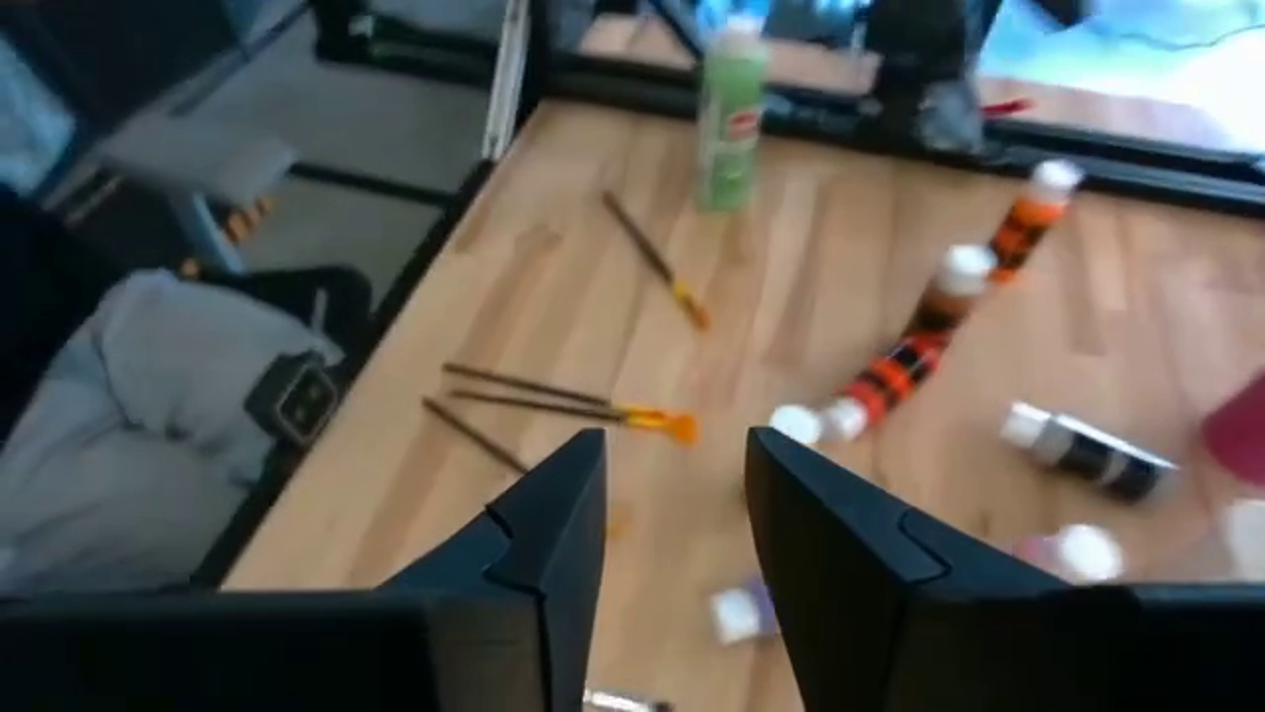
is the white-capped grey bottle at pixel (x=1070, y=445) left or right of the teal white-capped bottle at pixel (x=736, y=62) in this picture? right
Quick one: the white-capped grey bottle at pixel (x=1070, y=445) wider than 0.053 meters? nope
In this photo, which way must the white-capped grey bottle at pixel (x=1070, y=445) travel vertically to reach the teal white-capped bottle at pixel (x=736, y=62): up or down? up
